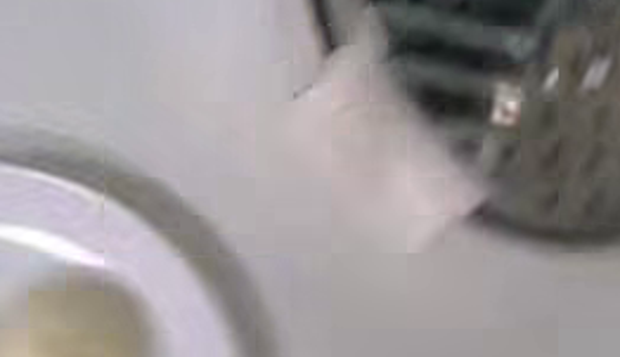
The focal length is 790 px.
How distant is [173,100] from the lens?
47.7 cm

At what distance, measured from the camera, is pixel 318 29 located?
496 mm

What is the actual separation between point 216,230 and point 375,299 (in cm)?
10.4

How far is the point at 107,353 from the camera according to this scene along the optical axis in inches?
17.70

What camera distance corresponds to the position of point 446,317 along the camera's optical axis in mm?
487

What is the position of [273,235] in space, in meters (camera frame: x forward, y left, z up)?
(0.476, 0.020, -0.035)

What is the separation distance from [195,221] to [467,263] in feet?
0.560

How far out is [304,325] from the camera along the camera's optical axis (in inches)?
18.52

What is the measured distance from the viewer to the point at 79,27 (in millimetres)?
474

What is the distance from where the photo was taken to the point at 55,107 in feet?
1.528

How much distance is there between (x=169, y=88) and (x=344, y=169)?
0.369ft

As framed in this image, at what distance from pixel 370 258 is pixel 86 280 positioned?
0.537 ft

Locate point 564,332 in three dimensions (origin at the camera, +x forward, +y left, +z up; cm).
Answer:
(49.9, -16.9, -10.2)

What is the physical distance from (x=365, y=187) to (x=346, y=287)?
62mm

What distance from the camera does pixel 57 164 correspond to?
0.462m

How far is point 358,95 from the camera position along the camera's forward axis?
0.495 metres

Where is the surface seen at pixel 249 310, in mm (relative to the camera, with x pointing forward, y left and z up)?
(465, 34, -78)

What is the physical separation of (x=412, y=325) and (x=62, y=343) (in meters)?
0.202
